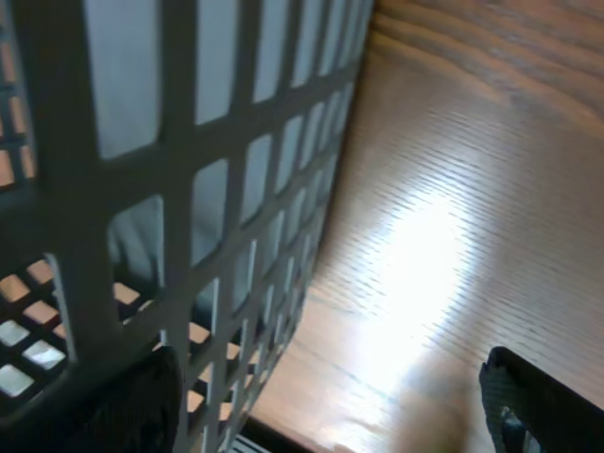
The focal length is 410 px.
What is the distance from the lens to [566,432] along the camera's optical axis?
0.192 feet

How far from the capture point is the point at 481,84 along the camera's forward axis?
0.705 feet

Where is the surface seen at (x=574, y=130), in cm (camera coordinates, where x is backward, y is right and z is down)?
(-20.4, 14.3, -5.0)

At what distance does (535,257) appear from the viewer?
9.49 inches

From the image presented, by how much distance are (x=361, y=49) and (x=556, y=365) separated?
24.2 cm

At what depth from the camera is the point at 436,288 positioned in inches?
11.03

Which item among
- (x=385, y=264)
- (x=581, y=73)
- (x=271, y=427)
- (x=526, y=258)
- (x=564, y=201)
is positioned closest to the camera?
(x=581, y=73)

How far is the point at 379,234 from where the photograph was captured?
28.2 centimetres

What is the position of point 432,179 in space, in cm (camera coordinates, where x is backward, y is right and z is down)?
(-24.9, 8.1, -2.9)

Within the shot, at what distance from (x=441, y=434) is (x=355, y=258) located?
17.6 cm

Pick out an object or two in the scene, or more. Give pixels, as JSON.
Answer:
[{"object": "basket", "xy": [237, 189]}]

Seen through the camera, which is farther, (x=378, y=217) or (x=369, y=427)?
(x=369, y=427)

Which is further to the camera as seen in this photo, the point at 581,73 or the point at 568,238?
the point at 568,238

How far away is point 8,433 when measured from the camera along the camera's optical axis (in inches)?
2.52

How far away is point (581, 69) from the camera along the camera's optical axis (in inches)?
7.56

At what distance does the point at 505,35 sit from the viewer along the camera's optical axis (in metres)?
0.201

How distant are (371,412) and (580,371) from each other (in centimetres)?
17.4

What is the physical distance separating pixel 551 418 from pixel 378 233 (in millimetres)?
222
